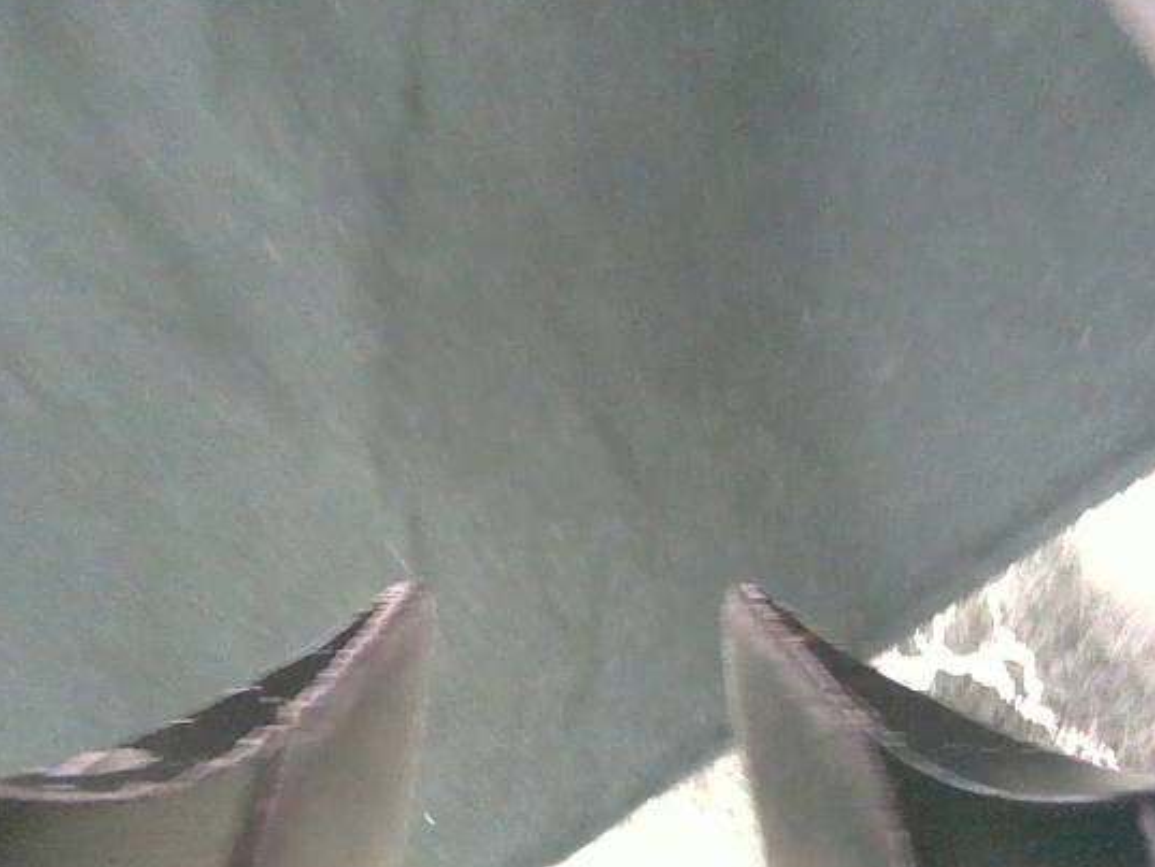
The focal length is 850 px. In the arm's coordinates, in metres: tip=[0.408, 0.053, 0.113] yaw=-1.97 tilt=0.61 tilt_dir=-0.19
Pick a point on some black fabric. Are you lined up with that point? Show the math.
Black fabric: at (592, 300)
Where the gripper would land if lowered vertically: (628, 473)
Error right in the image ≈ -0.010 m
Error up in the image ≈ 0.049 m
Image right, in the arm's axes = (cos(yaw), sin(yaw)) = (cos(-1.97), sin(-1.97)) = (-0.389, -0.921)
Image up, in the arm's axes = (-sin(yaw), cos(yaw)) = (0.921, -0.389)
Move = error right × image right + error up × image up = -0.010 × (-0.389, -0.921) + 0.049 × (0.921, -0.389) = (0.049, -0.010) m
Target = tip + move = (0.408, 0.053) + (0.049, -0.010) = (0.457, 0.043) m
Distance to move = √(0.049² + (-0.010)²) = 0.050 m
Lined up (within 0.02 m)? 0.050 ≥ 0.02, so no
